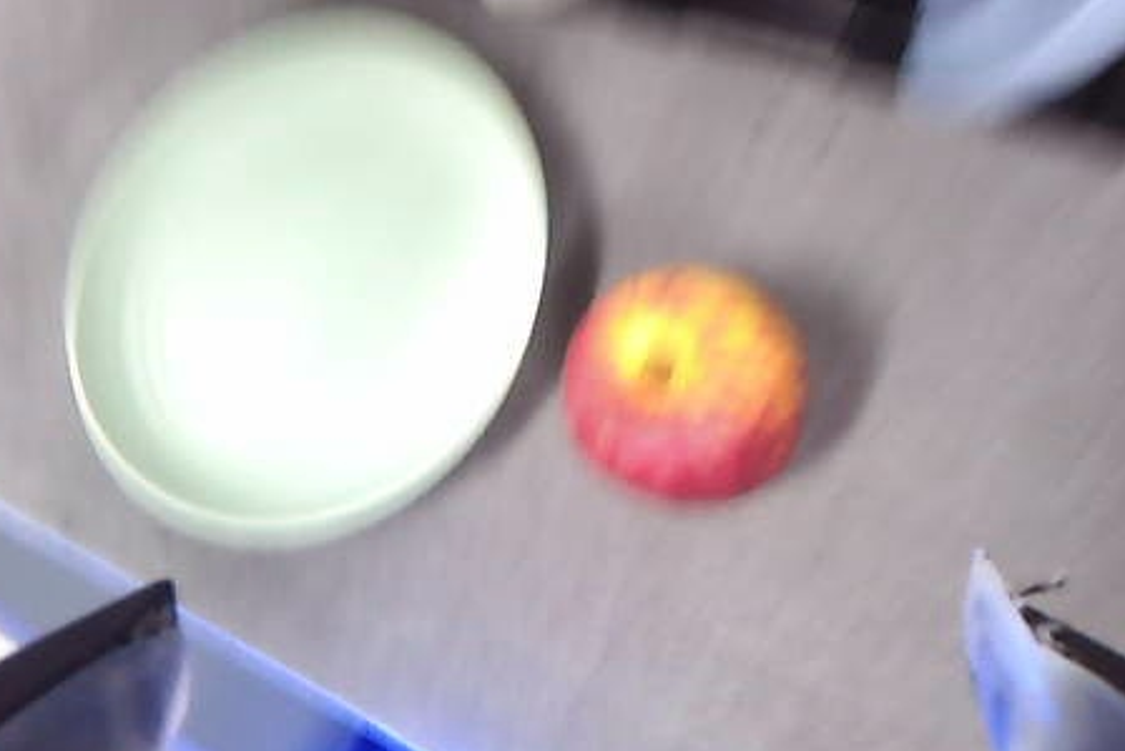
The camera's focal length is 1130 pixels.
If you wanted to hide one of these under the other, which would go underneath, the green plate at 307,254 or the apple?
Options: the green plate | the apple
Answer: the apple
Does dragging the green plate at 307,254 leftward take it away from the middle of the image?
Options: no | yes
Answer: yes
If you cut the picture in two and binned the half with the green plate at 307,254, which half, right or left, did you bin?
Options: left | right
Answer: left
